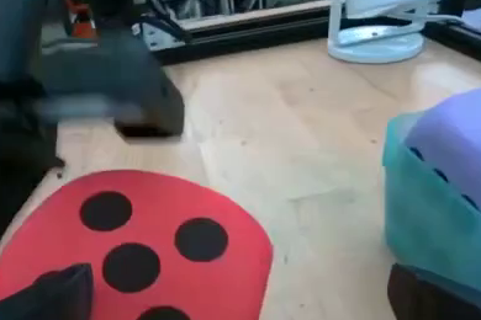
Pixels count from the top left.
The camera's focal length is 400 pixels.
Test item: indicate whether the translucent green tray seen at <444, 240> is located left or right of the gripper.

right

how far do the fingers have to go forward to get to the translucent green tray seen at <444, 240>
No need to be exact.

about 5 centimeters

